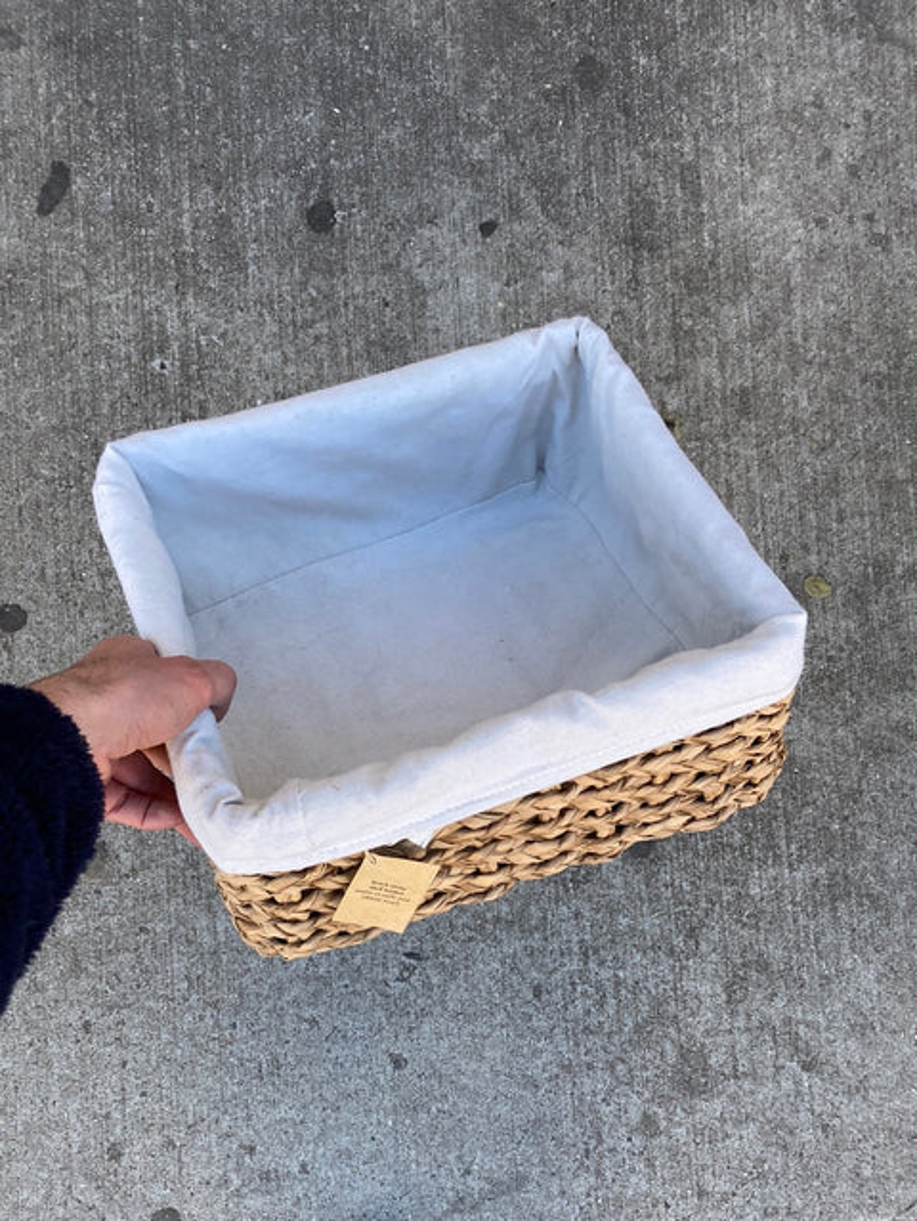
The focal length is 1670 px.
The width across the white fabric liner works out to 0.37 meters.
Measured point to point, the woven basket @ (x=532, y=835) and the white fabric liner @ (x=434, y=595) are 0.20 meters apart.
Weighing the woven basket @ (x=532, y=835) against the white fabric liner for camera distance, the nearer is the woven basket.
